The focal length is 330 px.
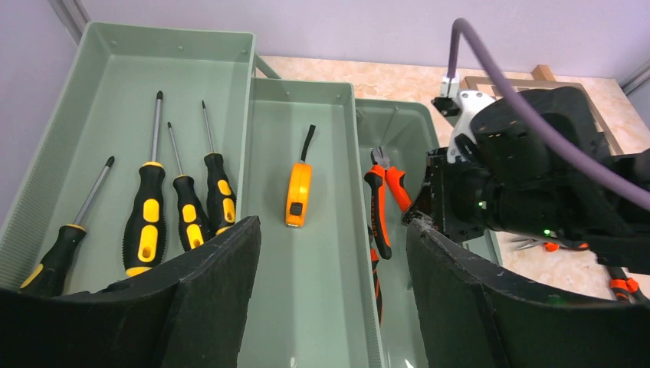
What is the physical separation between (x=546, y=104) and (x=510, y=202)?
0.09m

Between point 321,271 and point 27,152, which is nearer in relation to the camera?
point 321,271

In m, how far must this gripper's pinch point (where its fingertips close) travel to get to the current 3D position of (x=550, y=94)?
0.17

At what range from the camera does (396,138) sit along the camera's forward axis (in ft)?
1.87

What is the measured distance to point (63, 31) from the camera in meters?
0.55

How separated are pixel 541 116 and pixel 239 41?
30.8 cm

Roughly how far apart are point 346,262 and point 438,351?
0.25 meters

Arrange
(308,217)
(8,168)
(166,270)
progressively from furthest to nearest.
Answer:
1. (8,168)
2. (308,217)
3. (166,270)

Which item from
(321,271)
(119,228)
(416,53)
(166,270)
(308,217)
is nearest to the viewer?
(166,270)

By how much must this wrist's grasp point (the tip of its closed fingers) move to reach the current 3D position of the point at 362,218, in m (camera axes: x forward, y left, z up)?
(0.197, -0.033, -0.016)

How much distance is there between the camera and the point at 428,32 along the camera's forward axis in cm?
65.5

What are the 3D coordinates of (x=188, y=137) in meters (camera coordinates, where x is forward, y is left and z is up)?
(0.330, 0.142, 0.046)

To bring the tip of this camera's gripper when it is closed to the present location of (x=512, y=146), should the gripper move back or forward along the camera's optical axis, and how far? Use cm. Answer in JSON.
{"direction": "forward", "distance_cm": 7.3}

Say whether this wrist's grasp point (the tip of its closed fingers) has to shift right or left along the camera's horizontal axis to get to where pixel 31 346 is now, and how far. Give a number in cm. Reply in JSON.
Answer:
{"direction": "left", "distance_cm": 3.7}

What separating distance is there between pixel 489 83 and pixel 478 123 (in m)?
0.53

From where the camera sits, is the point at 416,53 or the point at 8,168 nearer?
the point at 8,168

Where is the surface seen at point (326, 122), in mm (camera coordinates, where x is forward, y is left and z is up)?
(444, 5, 83)

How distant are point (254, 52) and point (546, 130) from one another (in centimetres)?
28.0

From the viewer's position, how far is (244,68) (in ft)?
1.26

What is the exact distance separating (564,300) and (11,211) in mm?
327

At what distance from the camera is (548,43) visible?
27.52 inches

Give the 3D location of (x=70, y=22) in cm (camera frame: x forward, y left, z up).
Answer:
(55.5, 44.1, 27.4)

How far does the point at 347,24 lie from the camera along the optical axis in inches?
24.66

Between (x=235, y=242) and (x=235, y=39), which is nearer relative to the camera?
(x=235, y=242)

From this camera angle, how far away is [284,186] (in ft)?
1.28

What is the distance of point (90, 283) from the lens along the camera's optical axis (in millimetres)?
258

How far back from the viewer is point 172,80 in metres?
0.36
